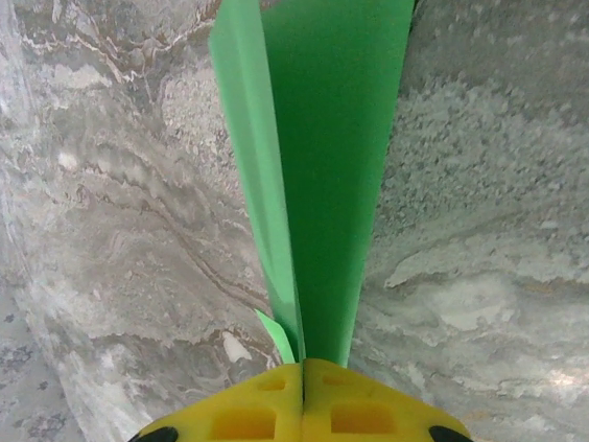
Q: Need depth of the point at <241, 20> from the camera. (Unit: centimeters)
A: About 11.2 cm
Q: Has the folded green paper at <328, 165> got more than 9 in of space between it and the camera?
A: No
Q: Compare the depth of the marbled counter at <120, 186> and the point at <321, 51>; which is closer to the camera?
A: The point at <321, 51>
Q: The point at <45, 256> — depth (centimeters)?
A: About 40.4 cm
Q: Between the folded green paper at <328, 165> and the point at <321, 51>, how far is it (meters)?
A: About 0.032 m
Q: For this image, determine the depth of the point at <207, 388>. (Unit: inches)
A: About 9.8 in
